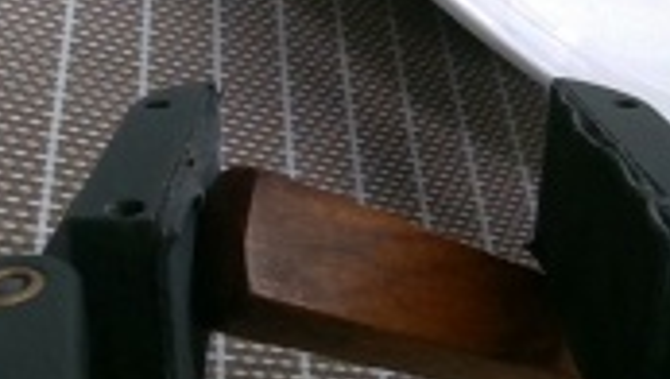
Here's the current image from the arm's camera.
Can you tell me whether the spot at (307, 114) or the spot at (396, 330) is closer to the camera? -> the spot at (396, 330)
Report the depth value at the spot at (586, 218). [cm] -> 9.2 cm
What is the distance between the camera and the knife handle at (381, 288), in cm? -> 9.0 cm
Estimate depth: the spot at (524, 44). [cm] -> 12.6 cm
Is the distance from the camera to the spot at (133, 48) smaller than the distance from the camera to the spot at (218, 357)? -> no
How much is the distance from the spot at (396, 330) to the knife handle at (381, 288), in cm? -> 0.5 cm
